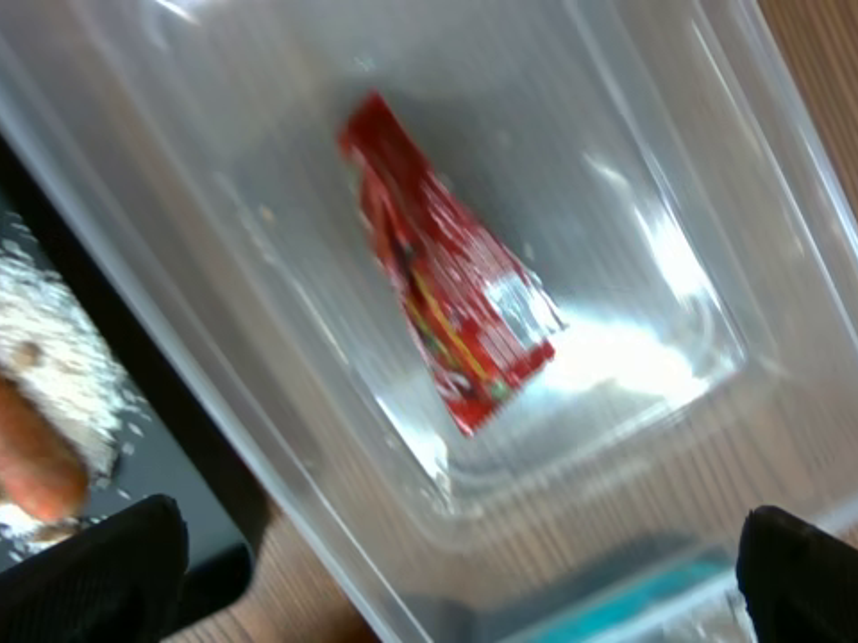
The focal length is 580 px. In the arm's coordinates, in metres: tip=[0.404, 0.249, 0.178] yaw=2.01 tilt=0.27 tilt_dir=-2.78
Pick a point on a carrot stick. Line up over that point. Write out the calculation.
Carrot stick: at (31, 458)
Going straight down, the gripper lands at: (454, 324)
Error right in the image ≈ -0.190 m
Error up in the image ≈ -0.059 m
Image right, in the arm's axes = (cos(yaw), sin(yaw)) = (cos(2.01), sin(2.01)) = (-0.425, 0.905)
Image up, in the arm's axes = (-sin(yaw), cos(yaw)) = (-0.905, -0.425)
Move = error right · image right + error up · image up = -0.190 · (-0.425, 0.905) + (-0.059) · (-0.905, -0.425) = (0.134, -0.147) m
Target = tip + move = (0.404, 0.249) + (0.134, -0.147) = (0.538, 0.102) m
Length of the move = √(0.134² + (-0.147)²) = 0.199 m
Lined up before moving (within 0.02 m)? 0.199 ≥ 0.02, so no
